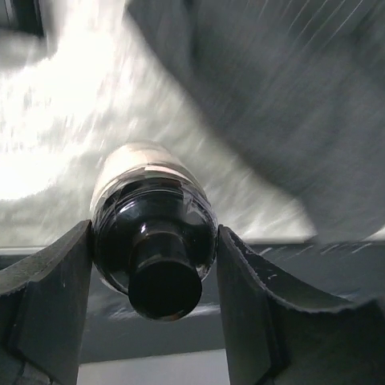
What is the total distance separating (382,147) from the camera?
0.312 m

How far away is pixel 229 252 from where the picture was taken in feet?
0.364

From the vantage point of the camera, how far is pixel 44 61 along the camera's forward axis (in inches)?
9.81

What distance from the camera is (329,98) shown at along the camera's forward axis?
0.276m

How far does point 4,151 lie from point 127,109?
0.366 ft

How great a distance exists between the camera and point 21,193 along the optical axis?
0.878 feet

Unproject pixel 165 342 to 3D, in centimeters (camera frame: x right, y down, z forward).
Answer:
(-2.9, 16.0, 33.2)

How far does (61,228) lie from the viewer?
0.283 m

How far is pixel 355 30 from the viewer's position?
0.265 m

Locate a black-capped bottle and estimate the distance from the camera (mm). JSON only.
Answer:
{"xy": [152, 216], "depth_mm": 120}

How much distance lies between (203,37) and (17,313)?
232 millimetres

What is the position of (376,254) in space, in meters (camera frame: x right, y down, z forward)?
(0.212, 0.072, 0.374)

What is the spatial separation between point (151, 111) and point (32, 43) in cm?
11.0

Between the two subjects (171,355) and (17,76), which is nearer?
(17,76)

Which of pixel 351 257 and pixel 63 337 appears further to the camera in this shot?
pixel 351 257

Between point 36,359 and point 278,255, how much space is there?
301 mm

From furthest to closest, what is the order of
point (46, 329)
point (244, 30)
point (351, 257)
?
point (351, 257)
point (244, 30)
point (46, 329)

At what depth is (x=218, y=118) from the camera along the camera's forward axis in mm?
254
